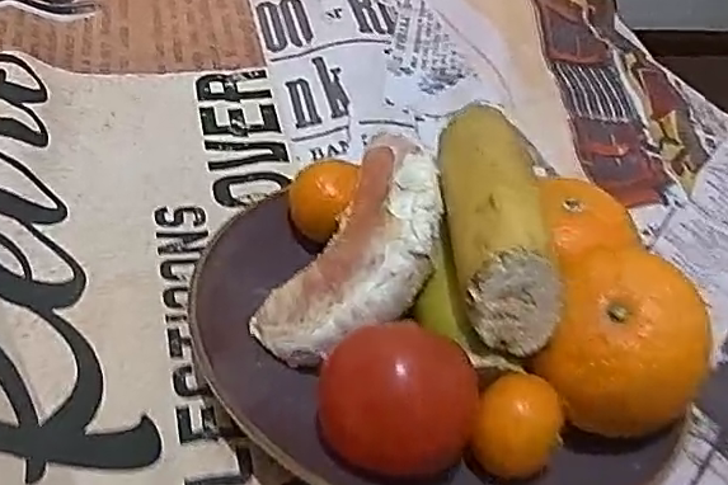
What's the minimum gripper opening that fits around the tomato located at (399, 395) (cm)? 4.8 centimeters
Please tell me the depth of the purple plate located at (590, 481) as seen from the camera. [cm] 25.0 centimeters
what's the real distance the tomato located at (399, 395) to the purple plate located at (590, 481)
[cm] 8.0 centimeters
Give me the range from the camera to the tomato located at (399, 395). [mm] 224 millimeters
